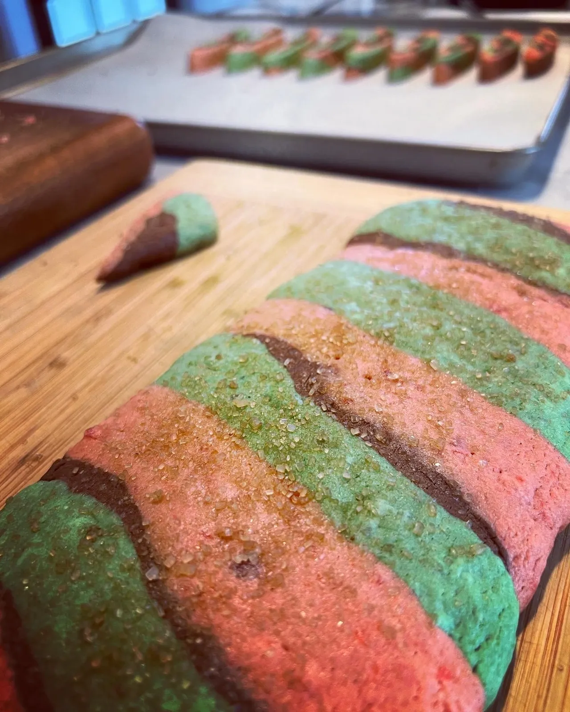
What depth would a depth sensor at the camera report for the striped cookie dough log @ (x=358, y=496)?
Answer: 5.3in
